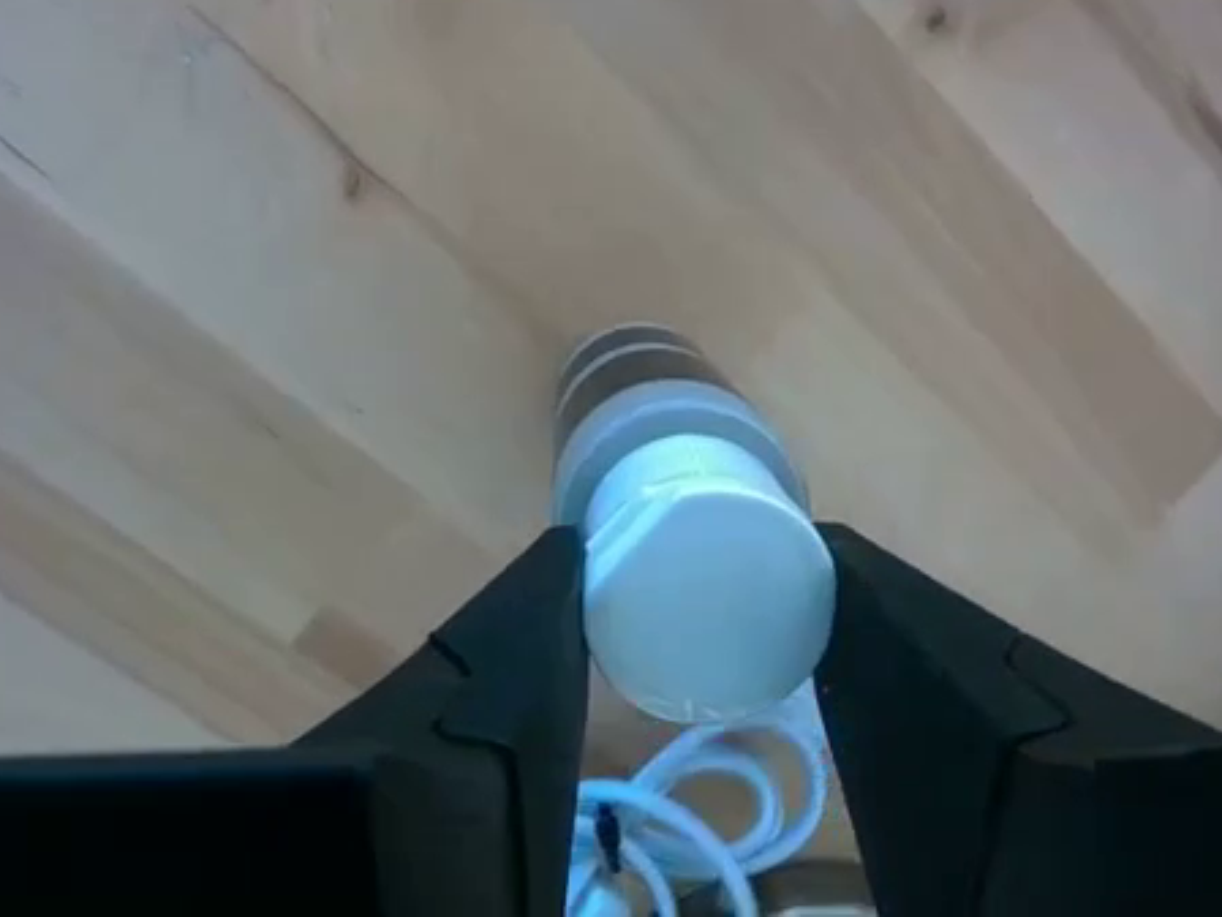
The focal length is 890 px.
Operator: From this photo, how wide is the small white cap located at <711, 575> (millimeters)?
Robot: Roughly 26 millimeters.
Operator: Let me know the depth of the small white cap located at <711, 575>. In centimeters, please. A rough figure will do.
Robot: I'd say 9 centimeters.
